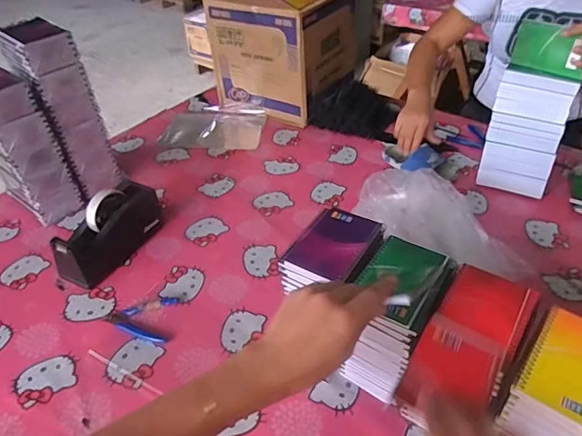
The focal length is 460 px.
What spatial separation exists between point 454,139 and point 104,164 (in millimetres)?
864

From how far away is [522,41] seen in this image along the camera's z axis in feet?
2.937

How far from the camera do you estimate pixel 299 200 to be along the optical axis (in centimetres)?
100.2

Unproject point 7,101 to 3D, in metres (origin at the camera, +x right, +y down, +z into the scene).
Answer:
(-0.509, -0.208, 0.833)

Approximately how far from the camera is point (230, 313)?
30.11 inches

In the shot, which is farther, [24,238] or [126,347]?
[24,238]

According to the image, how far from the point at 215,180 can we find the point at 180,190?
84 millimetres

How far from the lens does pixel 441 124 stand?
1.254 m

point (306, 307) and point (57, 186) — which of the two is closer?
point (306, 307)

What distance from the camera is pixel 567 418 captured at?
1.424ft

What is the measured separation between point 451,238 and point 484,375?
0.311 meters

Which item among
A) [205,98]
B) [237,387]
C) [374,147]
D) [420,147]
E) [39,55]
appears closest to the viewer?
[237,387]

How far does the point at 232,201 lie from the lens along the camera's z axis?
3.337ft

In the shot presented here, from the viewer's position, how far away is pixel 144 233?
89.2 cm

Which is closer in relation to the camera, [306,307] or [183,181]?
[306,307]

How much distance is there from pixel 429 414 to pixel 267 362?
0.146 m

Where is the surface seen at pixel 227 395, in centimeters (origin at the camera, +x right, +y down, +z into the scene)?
(-5.3, 15.0, 38.9)

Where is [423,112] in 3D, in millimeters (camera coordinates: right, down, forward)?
(302, -240, 1040)

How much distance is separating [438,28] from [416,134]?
33.7 cm

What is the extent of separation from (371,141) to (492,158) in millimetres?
322

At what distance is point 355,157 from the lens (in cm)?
113.3

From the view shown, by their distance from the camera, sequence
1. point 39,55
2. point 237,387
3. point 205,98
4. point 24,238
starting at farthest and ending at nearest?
point 205,98 > point 24,238 > point 39,55 > point 237,387

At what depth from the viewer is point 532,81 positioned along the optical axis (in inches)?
34.56
